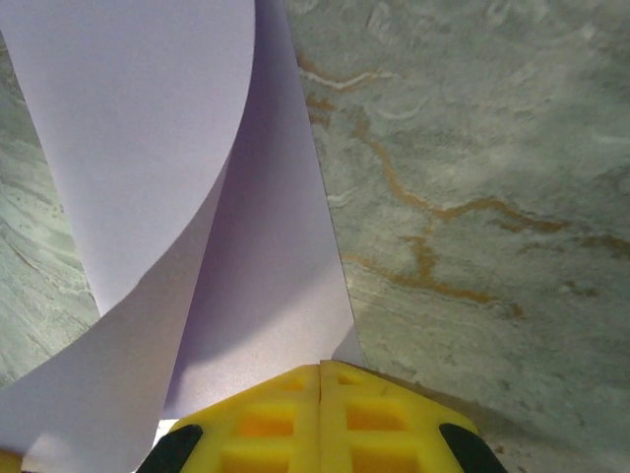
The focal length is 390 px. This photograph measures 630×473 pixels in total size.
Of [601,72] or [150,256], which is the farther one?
[150,256]

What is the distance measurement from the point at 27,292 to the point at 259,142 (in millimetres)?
177

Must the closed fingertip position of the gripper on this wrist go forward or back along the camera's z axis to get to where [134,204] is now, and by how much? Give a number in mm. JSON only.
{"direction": "forward", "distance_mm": 20}

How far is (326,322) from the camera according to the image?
8.8 centimetres

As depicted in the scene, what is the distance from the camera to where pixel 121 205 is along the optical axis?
0.117 m

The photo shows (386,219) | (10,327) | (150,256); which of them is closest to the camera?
(386,219)

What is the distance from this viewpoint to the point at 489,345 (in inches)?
2.73

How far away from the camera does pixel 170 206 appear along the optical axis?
10.4 cm

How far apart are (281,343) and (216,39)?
71mm

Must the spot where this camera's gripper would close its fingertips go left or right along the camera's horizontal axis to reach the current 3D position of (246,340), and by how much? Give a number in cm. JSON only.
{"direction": "left", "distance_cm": 2.0}

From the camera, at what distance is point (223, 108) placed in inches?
3.30

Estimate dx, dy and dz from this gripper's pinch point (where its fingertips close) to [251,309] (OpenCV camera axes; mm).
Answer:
(-18, -17, 4)

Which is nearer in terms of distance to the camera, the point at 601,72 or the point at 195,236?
the point at 601,72

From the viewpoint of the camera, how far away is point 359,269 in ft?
0.259

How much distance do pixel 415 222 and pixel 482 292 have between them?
1.7 centimetres

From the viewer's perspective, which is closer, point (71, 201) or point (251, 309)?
point (251, 309)

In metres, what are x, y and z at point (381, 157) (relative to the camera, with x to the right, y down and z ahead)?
(0.012, -0.014, 0.069)

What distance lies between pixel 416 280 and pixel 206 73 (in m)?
0.063

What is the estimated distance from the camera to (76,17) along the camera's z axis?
101mm

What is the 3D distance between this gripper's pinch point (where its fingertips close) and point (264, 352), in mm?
17

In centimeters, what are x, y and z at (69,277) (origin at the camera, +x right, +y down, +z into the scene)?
(-10.2, 1.7, 15.7)

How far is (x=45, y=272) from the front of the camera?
0.554 ft

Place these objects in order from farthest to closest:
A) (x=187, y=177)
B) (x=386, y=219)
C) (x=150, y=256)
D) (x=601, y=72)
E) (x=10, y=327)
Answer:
(x=10, y=327), (x=150, y=256), (x=187, y=177), (x=386, y=219), (x=601, y=72)

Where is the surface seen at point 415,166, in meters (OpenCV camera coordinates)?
(0.017, -0.012, 0.066)

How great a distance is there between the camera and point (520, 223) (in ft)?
0.197

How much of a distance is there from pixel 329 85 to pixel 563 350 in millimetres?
60

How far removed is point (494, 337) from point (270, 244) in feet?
0.162
